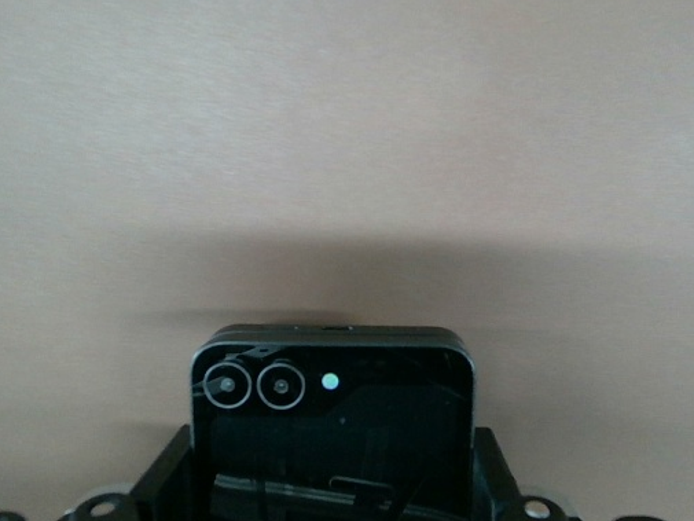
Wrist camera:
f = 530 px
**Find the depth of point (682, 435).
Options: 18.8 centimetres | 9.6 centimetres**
18.8 centimetres

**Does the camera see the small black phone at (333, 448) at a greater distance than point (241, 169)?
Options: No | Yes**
No

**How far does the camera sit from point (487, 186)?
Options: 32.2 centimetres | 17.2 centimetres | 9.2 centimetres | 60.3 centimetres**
17.2 centimetres

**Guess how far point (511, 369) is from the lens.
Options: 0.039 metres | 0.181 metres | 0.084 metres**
0.181 metres

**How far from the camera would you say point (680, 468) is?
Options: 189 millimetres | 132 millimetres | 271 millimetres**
189 millimetres

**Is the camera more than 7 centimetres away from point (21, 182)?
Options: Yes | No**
Yes

